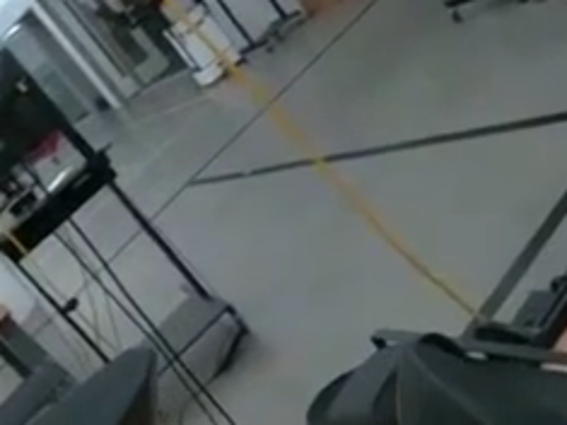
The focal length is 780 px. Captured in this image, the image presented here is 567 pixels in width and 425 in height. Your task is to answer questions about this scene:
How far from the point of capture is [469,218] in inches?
114.65

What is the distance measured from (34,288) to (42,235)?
13.32 inches

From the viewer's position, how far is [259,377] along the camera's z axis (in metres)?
2.883

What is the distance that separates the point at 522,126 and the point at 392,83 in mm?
1442

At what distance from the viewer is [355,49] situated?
5.611m

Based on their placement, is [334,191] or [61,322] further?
[334,191]

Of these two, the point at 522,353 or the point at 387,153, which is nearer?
the point at 522,353

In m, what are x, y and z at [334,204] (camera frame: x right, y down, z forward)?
(0.227, -0.037, 3.725)

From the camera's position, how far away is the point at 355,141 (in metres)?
4.236

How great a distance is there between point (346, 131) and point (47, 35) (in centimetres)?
218.5

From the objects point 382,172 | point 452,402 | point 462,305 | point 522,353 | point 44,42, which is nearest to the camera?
point 452,402

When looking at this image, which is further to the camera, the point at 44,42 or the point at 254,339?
the point at 44,42

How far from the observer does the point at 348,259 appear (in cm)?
320.9

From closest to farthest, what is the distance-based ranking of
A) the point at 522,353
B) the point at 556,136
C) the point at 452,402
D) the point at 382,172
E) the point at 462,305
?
the point at 452,402 → the point at 522,353 → the point at 462,305 → the point at 556,136 → the point at 382,172

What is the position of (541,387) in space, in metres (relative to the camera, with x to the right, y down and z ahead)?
(0.163, 0.112, 0.514)

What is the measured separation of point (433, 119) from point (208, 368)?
1.631 meters

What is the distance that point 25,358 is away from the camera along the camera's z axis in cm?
276.7

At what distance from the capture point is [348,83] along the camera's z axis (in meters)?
5.089

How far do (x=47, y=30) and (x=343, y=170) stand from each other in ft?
7.882

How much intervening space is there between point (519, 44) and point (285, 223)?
1.422m

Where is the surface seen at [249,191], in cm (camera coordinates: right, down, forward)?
(-21.1, -11.9, 463.0)

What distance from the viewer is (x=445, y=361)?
0.101 m

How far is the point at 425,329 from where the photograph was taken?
8.270ft
